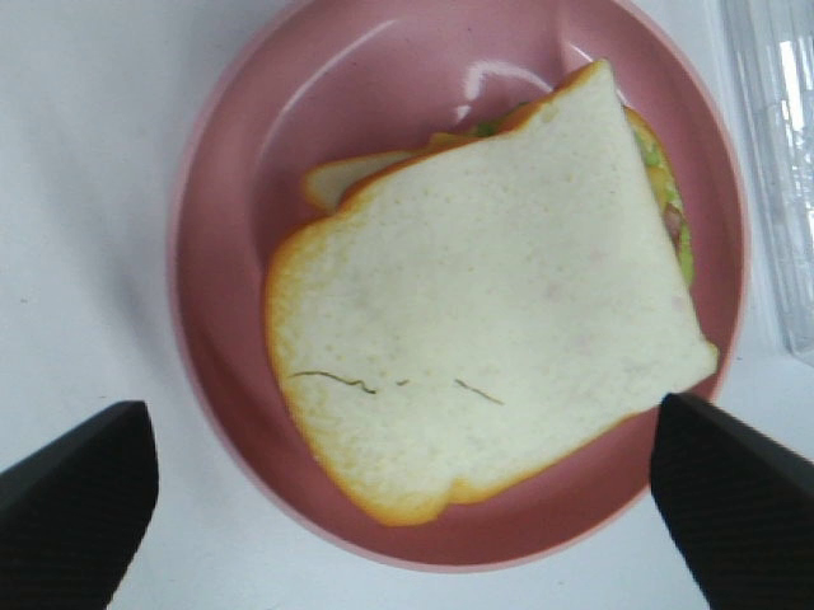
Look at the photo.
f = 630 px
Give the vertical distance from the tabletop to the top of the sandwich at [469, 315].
54 mm
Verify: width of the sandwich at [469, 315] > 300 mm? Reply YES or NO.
NO
